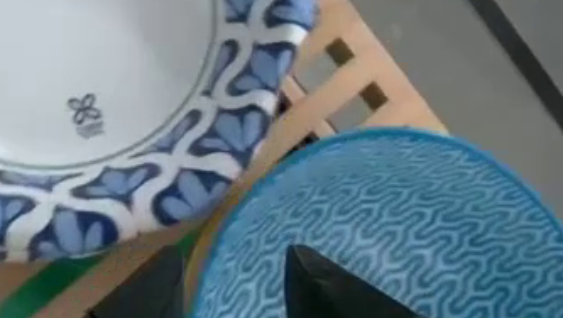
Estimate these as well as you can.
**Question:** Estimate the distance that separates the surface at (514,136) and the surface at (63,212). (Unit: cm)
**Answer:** 163.5 cm.

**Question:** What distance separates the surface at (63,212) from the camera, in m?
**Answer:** 0.163 m.

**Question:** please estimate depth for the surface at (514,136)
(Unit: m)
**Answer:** 1.640 m.

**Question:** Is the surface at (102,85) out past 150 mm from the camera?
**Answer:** Yes.

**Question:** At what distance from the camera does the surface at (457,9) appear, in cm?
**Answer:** 165.1 cm.

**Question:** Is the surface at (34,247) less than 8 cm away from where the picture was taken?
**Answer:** No.

